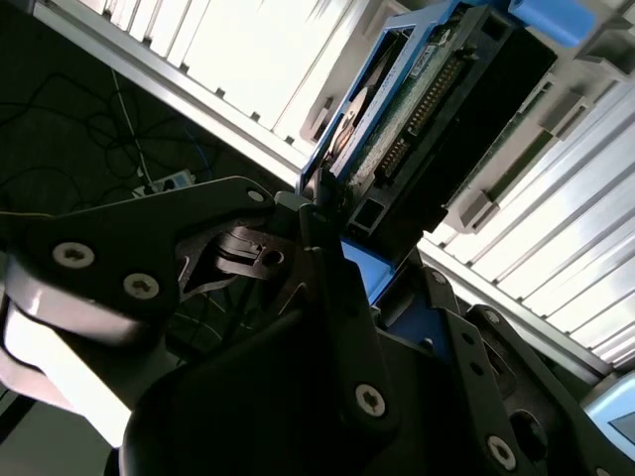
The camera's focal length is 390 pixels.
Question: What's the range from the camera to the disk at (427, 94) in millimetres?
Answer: Roughly 113 mm.

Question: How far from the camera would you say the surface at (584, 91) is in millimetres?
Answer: Maybe 331 mm.

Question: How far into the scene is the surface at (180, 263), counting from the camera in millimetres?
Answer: 93 mm from the camera.

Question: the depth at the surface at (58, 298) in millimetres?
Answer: Somewhere near 64 mm.

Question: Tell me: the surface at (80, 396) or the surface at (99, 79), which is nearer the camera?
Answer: Looks like the surface at (80, 396).

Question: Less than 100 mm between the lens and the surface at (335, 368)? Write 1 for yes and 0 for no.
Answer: 1

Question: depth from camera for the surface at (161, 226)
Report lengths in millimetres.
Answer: About 86 mm from the camera.

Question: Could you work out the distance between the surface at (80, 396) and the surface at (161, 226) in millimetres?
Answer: Best guess: 36 mm.

